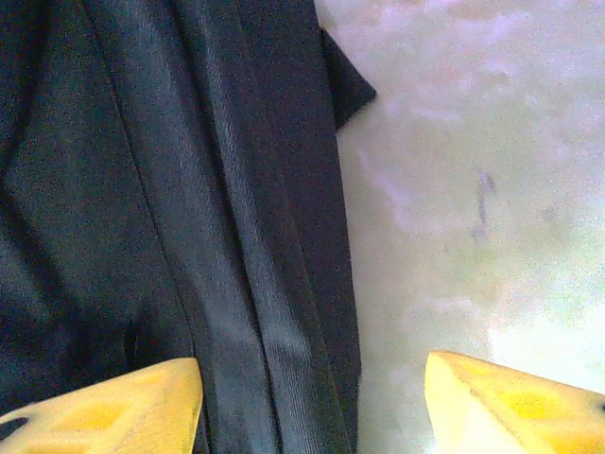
camera range to point (x=466, y=220) = 14.9 centimetres
camera range to point (x=432, y=399) = 8.9 centimetres
camera range to point (x=350, y=363) = 15.9 centimetres
camera range to point (x=453, y=108) = 14.9 centimetres
